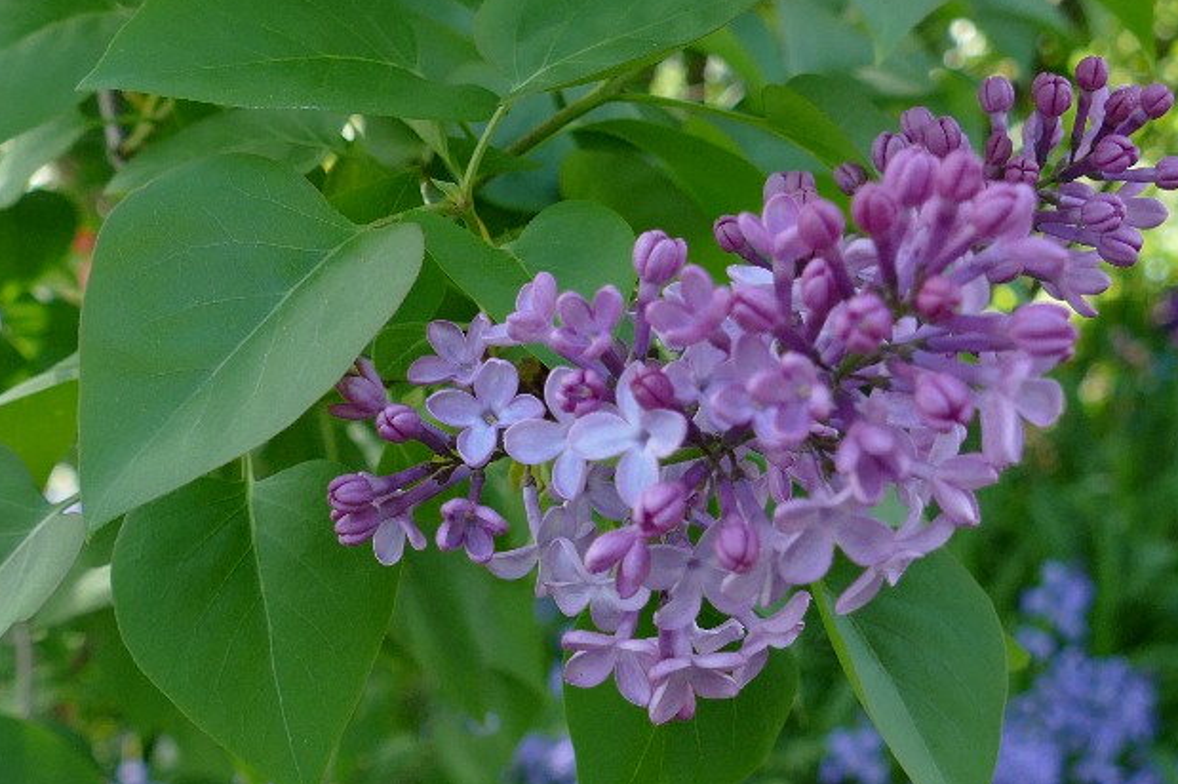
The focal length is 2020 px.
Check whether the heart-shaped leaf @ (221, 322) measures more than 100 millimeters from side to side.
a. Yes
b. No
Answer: b
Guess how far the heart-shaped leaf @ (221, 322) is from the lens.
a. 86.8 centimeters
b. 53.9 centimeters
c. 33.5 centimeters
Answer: c
